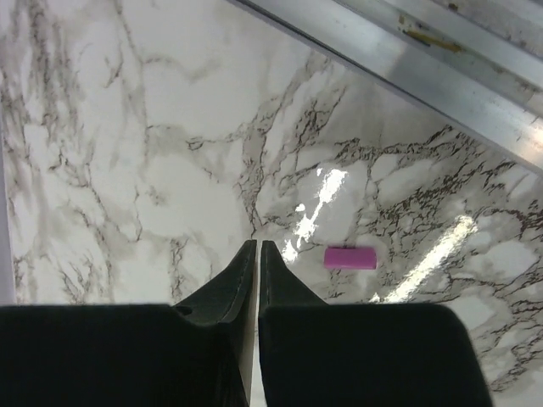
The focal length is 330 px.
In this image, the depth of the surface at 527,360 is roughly 19.4 centimeters.
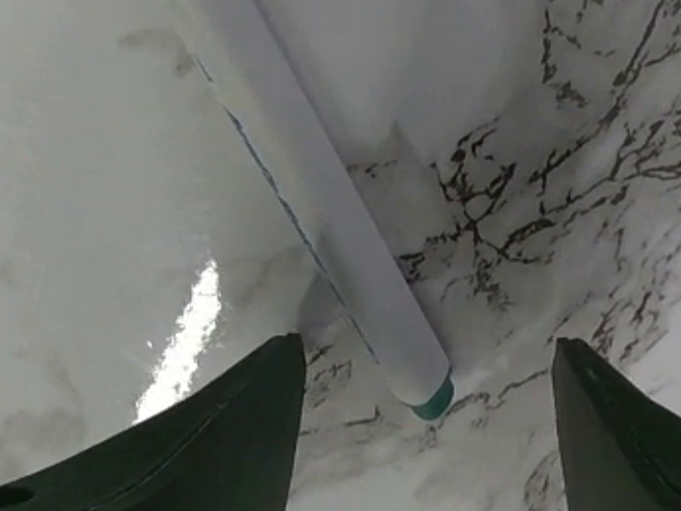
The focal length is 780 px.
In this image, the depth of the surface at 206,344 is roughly 15.8 centimeters.
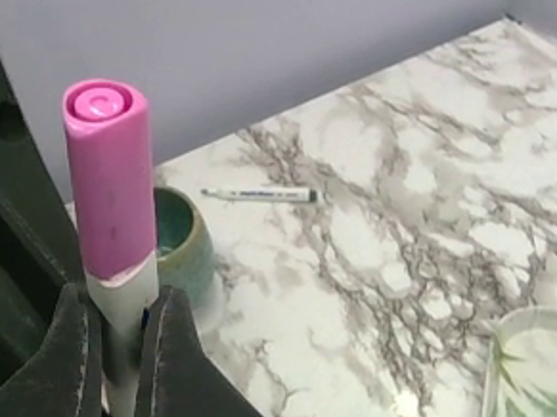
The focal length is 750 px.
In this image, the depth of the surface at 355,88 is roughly 85.8 centimeters.
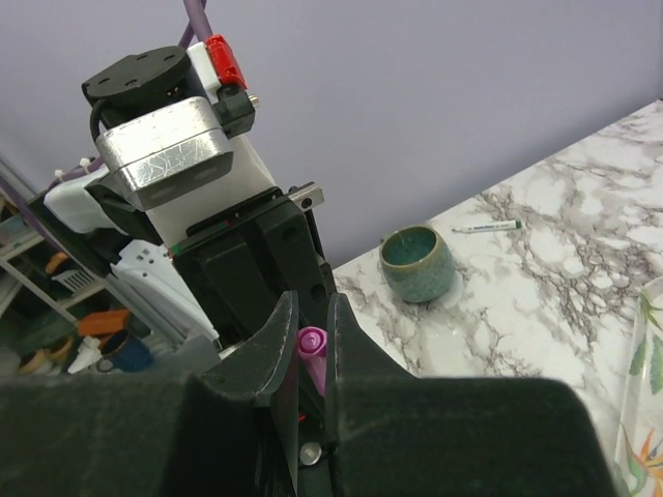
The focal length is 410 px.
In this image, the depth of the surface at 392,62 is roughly 63.1 centimeters.
